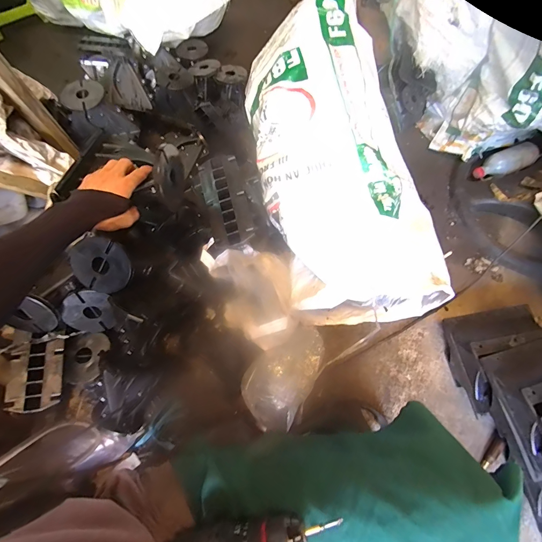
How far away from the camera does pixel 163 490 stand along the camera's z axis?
387 mm

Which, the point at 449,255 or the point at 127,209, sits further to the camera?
the point at 449,255

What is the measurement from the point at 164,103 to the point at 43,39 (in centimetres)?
96.5

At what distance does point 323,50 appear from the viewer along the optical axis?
2.559 feet

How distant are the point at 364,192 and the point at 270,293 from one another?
320mm

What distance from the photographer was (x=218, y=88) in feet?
3.51

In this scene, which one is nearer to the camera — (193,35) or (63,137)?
(63,137)

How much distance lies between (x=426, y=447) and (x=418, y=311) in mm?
461

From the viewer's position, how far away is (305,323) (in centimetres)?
83.0

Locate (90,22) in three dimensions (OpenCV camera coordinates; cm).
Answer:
(-67.7, -93.8, 115.7)

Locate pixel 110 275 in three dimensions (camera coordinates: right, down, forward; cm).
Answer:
(-31.6, 0.8, 62.2)

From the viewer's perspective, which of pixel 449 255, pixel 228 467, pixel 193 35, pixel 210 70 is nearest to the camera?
pixel 228 467

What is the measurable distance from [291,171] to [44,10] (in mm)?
1491

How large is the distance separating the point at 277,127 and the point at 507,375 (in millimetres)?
813

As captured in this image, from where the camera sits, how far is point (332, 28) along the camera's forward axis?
82.4cm

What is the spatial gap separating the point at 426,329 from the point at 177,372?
68.0 cm

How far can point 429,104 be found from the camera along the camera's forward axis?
107.4 centimetres

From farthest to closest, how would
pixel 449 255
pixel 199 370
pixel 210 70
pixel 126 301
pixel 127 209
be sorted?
1. pixel 210 70
2. pixel 449 255
3. pixel 199 370
4. pixel 126 301
5. pixel 127 209

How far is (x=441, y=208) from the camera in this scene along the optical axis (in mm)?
1014

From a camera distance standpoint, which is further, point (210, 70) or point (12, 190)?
point (210, 70)

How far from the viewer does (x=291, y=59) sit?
81.9 centimetres

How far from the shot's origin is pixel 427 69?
101.4 cm

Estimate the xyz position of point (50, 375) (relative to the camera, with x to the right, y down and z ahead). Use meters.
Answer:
(-0.446, 0.212, 0.650)
